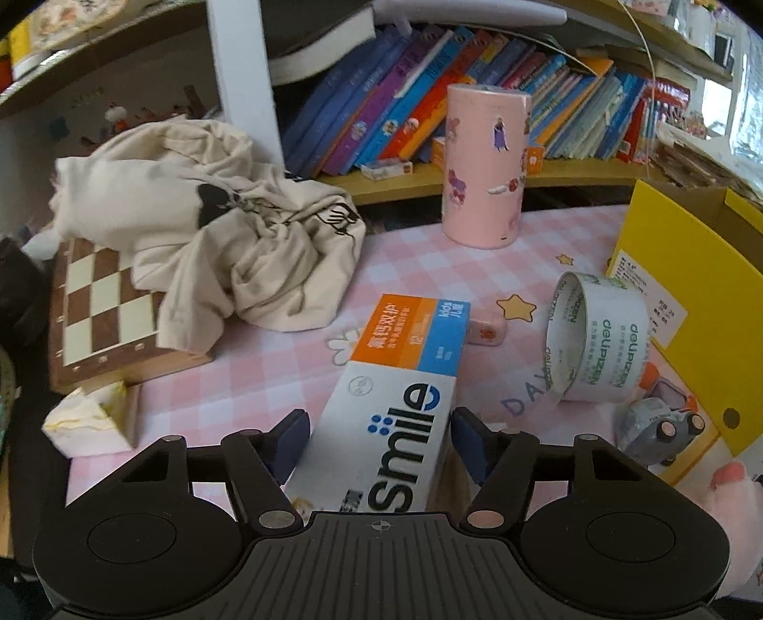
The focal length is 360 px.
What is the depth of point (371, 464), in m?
0.130
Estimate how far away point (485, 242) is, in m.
0.353
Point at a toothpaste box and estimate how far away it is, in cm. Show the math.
Location: (405, 381)
Edges: (333, 391), (448, 418)
Span in the image = sqrt((448 - 333)^2 + (418 - 391)^2) = 118 px
True span ≈ 5.2 cm
Distance = focal length * true span / span in the image = 360 * 5.2 / 118 = 15.9 cm
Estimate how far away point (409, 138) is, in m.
0.410
